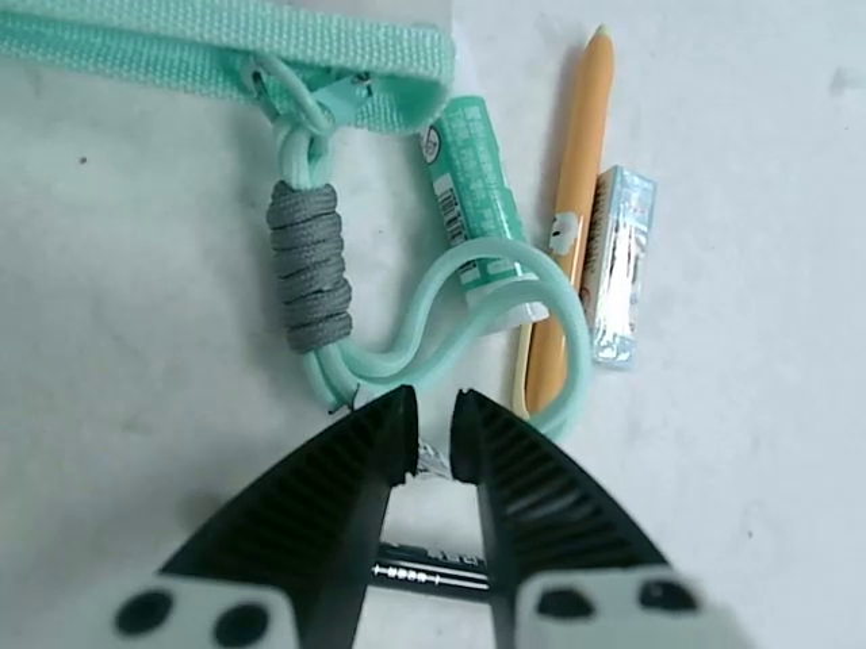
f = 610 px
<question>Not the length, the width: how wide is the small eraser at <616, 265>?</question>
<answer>1.6 centimeters</answer>
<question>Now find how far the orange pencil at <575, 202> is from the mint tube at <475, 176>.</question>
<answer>I'd say 4.0 centimeters.</answer>
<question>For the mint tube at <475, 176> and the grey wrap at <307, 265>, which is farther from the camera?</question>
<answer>The mint tube sits farther back.</answer>
